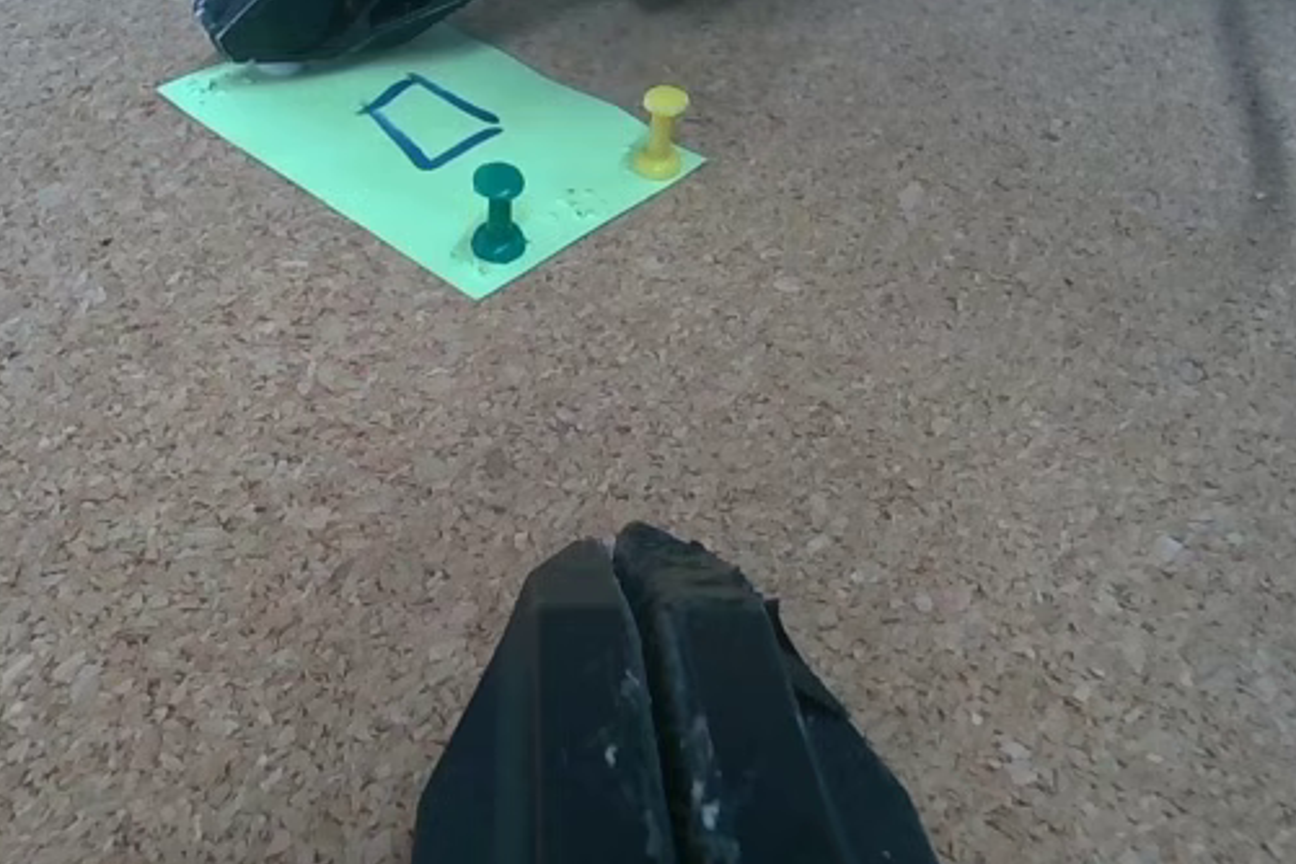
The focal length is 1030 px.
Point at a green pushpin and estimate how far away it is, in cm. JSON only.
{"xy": [497, 244], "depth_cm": 14.5}
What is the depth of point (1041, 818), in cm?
9.5
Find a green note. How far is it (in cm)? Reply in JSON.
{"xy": [389, 130], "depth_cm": 16.3}
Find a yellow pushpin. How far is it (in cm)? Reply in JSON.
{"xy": [666, 102], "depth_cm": 15.6}
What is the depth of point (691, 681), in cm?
7.3
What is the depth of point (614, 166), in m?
0.160
